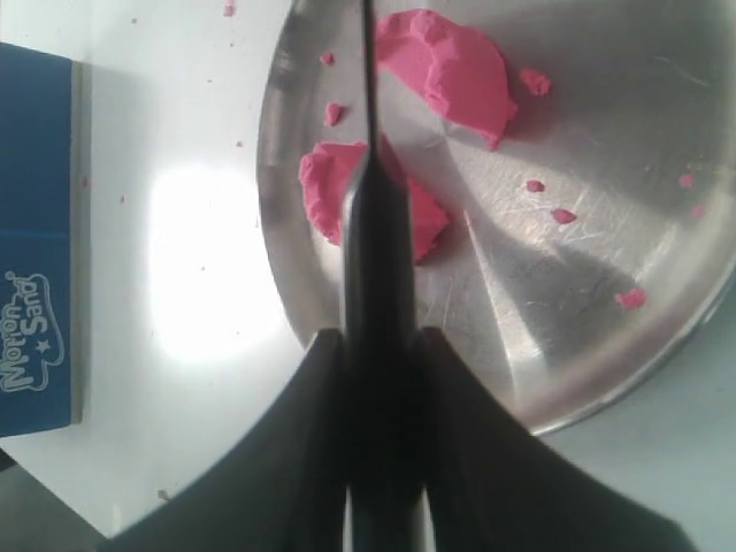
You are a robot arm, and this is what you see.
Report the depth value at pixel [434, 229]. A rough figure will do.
That's 248 mm.
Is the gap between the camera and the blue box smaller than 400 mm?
No.
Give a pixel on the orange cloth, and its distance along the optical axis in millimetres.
This photo doesn't show any orange cloth.
